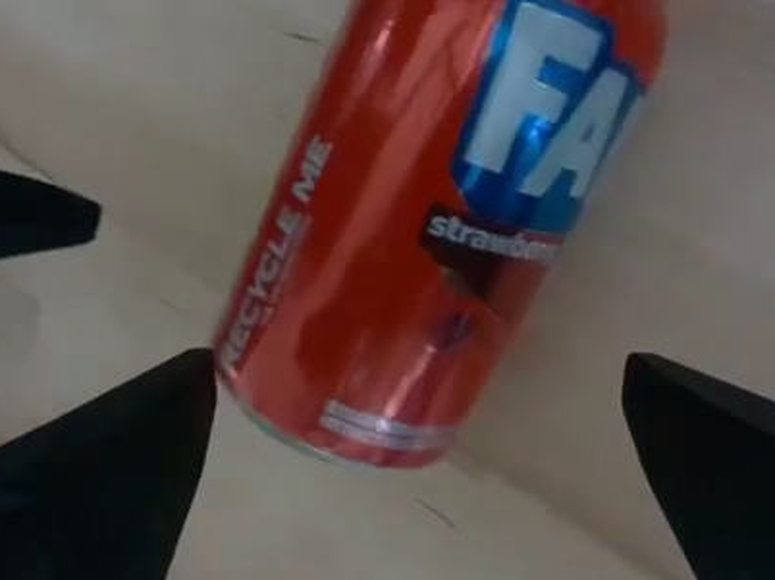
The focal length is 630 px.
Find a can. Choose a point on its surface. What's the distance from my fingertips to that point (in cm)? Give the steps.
Where the fingertips would meet: pixel (438, 385), depth ~ 11.0 cm
Can: pixel (494, 60), depth ~ 11.3 cm
Forward = object depth - fingertip depth = 11.3 - 11.0 = 0.3 cm
Right of the fingertips ~ 1.0 cm
Down from the fingertips ~ -5.8 cm
Straight-line distance = sqrt(forward**2 + right**2 + down**2) = sqrt(0.3**2 + 1.0**2 + (-5.8)**2) = 5.9 cm
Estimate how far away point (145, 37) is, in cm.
21.7
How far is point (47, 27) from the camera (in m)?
0.236
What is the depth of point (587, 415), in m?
0.167
